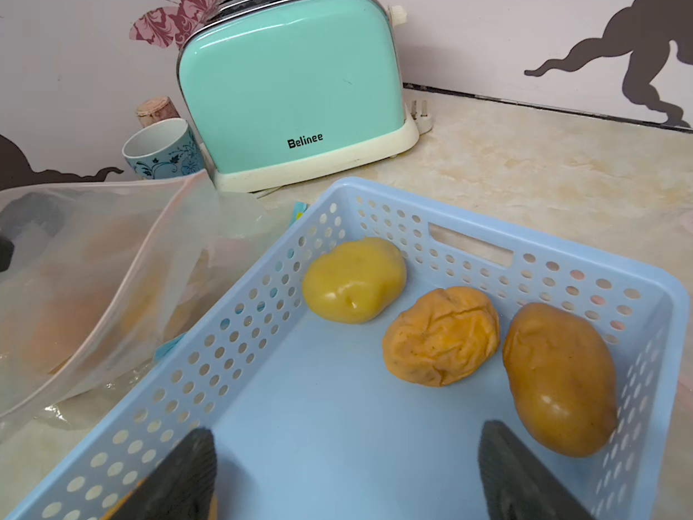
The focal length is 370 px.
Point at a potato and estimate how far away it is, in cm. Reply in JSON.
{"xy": [558, 361], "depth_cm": 22.3}
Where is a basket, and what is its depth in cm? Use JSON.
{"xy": [351, 489], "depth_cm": 24.7}
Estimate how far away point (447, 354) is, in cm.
25.3
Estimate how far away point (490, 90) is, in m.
0.56
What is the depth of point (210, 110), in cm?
42.6
